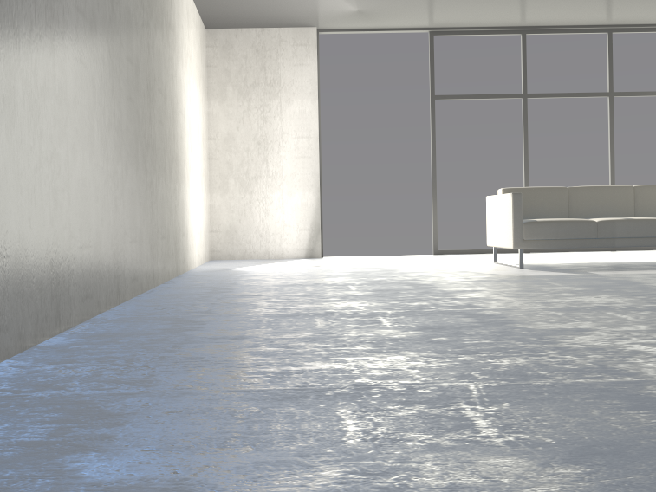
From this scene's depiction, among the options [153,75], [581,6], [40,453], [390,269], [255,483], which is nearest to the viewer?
[255,483]

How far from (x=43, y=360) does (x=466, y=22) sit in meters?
6.94

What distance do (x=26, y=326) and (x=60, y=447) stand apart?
1.21 m

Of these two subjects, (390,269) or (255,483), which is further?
(390,269)

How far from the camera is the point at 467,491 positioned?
115 cm

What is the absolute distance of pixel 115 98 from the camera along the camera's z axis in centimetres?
382

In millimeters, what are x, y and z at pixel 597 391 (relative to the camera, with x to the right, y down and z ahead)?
(612, 331, 1780)

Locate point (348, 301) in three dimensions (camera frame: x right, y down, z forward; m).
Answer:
(0.10, 0.27, 3.84)

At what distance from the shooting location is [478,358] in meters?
2.22

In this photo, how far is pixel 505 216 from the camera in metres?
6.20

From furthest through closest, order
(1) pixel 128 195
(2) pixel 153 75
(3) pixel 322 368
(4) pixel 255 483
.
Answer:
1. (2) pixel 153 75
2. (1) pixel 128 195
3. (3) pixel 322 368
4. (4) pixel 255 483

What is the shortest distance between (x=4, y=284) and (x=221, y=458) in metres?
1.29

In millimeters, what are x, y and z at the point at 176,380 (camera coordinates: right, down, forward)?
(-389, 345, 1965)

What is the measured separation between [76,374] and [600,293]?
9.40 ft

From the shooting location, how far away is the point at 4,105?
7.58ft

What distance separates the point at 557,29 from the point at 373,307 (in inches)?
242

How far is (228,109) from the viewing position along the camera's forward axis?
8.23 m

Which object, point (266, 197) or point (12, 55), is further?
point (266, 197)

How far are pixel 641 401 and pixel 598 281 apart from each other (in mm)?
3171

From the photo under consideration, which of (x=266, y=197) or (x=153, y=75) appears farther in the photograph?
(x=266, y=197)

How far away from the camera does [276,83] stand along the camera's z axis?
8.24 m

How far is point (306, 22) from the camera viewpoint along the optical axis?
8025 mm

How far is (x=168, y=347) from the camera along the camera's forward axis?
2.49m
